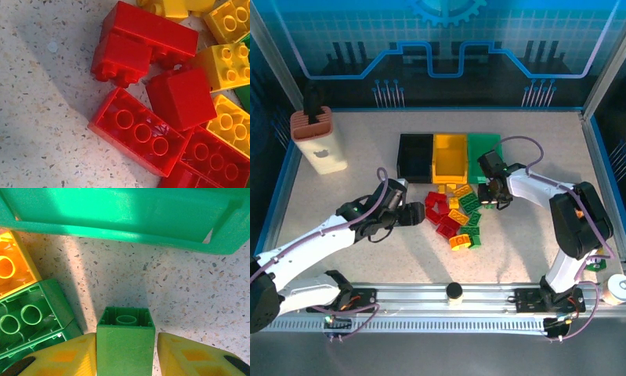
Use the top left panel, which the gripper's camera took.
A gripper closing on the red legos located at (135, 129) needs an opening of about 3.4 centimeters.
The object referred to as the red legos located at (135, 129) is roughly 6.5 centimeters long.
